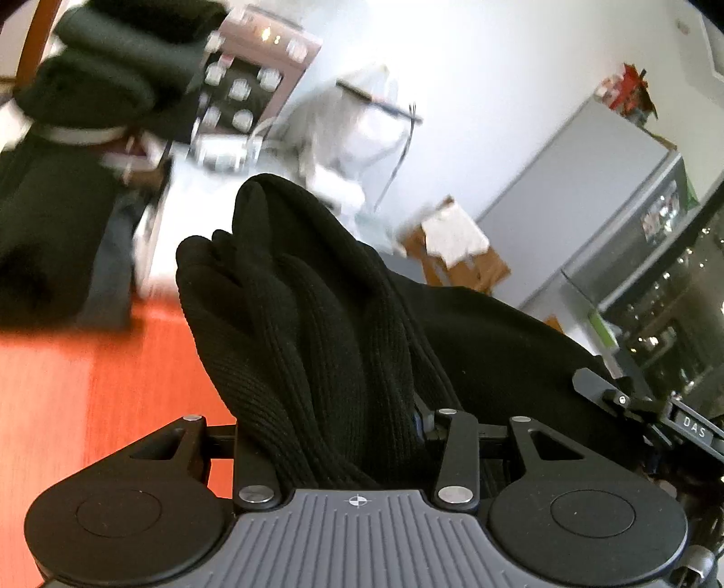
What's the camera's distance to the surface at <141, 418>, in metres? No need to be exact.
0.27m
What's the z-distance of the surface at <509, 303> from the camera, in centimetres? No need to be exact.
131cm
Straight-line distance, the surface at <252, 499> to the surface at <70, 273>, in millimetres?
270mm
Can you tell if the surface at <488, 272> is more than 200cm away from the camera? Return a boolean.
false
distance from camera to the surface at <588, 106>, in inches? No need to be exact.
40in
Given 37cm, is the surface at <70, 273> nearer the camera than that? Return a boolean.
true
